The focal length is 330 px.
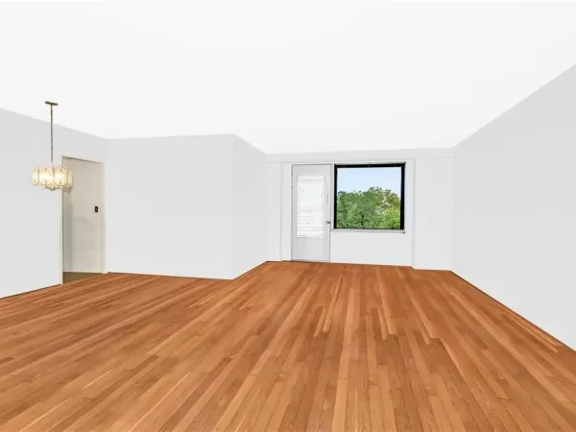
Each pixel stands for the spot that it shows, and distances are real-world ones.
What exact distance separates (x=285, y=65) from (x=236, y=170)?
3155mm

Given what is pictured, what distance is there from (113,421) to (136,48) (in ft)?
9.30

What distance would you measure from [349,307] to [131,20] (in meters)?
3.78

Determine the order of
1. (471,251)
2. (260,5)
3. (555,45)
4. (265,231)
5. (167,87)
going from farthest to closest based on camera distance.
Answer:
(265,231), (471,251), (167,87), (555,45), (260,5)

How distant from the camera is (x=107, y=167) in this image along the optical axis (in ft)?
21.1

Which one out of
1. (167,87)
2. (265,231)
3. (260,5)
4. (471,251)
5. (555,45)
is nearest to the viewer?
(260,5)

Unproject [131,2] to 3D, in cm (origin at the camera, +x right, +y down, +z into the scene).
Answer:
(-108, -147, 224)

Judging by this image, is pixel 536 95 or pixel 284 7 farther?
pixel 536 95

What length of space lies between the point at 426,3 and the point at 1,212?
5.62 meters

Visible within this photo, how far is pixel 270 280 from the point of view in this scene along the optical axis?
5916 mm

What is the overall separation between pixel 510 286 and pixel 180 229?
17.2 ft

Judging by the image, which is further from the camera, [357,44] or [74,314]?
[74,314]

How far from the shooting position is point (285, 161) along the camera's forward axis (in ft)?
26.4

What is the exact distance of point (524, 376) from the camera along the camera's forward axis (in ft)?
8.17

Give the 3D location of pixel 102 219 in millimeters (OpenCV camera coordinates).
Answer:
(-3671, 66, 6396)

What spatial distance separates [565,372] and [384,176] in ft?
19.7

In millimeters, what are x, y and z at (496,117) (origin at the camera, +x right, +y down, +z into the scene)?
(3069, -1449, 4916)

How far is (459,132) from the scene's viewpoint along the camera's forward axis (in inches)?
230

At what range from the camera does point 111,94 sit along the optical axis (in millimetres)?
3920

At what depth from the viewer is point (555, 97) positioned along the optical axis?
11.2 ft

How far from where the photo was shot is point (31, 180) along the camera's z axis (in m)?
4.91

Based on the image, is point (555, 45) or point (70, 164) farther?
point (70, 164)

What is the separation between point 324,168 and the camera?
26.8 ft
